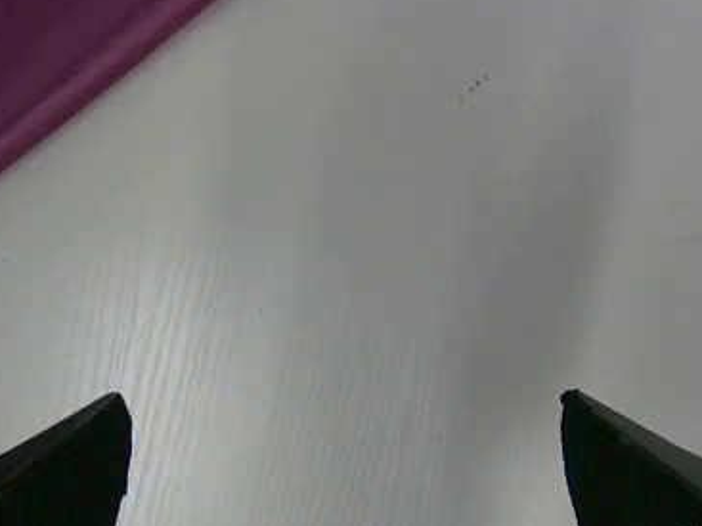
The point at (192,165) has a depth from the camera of 29.6 centimetres.
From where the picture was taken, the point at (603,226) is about 27.8 centimetres away.
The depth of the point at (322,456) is 28.6 centimetres.
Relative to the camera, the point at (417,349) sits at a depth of 28.4 centimetres.
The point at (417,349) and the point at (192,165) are 11.4 centimetres apart.
